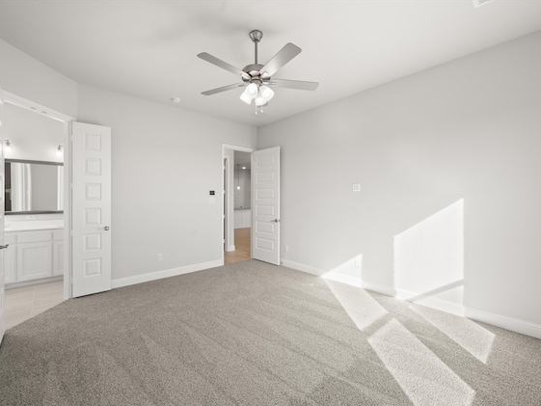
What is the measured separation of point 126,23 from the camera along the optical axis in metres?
2.29

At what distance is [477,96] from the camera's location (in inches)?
117

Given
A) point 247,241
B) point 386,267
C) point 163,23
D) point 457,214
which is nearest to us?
point 163,23

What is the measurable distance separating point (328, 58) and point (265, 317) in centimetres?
296

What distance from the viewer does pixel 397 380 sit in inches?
77.5

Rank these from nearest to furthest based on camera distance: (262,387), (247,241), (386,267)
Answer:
(262,387) < (386,267) < (247,241)

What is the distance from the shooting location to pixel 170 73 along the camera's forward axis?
3201 mm

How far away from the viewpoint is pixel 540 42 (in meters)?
2.63

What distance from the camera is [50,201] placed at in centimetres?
433

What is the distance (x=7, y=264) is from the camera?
3.57 m

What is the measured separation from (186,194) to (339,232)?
2672 millimetres

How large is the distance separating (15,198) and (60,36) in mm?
3137

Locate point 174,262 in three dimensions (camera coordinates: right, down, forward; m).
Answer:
(-1.65, 1.02, 4.38)

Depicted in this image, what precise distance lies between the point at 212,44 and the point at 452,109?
276 centimetres

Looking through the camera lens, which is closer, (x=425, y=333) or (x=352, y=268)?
(x=425, y=333)

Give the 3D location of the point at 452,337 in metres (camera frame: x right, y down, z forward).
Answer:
(1.72, 1.28, 2.61)

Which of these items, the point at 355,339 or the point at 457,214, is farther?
the point at 457,214

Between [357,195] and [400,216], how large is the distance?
0.68 m

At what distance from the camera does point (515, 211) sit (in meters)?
2.76

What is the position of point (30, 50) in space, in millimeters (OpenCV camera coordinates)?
(-2514, -1591, 2606)

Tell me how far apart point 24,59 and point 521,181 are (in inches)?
206

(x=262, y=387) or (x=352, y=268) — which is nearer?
(x=262, y=387)

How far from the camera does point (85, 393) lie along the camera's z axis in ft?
5.56
